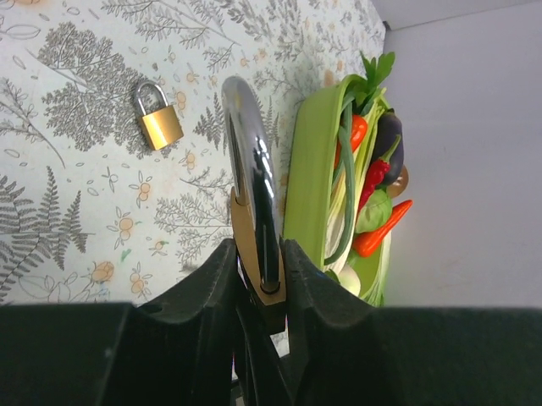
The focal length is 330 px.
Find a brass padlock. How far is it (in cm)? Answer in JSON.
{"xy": [161, 126], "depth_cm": 29.4}
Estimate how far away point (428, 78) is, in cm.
75.0
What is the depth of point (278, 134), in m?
0.464
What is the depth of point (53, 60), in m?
0.230
